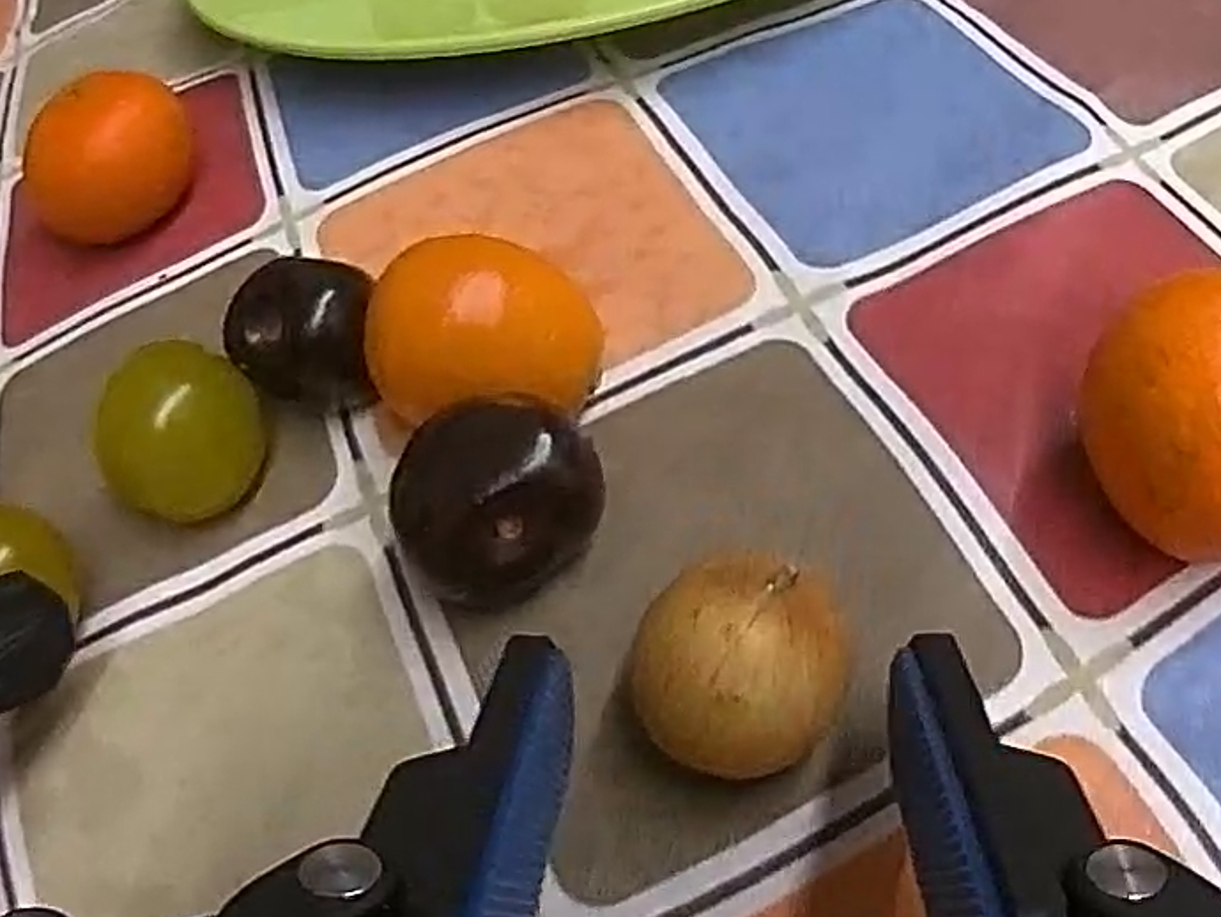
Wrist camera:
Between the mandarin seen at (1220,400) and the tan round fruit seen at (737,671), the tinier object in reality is the tan round fruit.
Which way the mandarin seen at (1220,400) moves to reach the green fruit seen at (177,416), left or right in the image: left.
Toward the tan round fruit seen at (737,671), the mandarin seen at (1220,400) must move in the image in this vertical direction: down.
